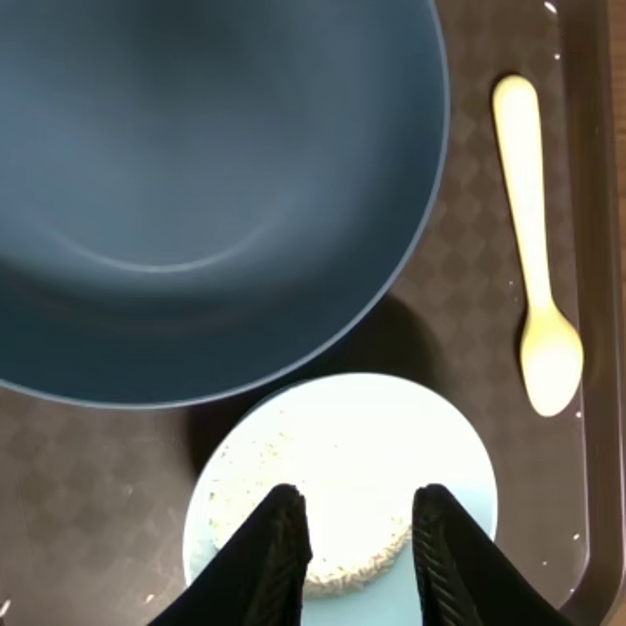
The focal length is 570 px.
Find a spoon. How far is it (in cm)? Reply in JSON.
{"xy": [552, 355], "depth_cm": 27.1}
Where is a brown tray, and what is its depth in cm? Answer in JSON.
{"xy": [54, 538], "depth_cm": 22.5}
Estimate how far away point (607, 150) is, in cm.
27.3
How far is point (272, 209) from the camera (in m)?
0.23
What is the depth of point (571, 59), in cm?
26.6
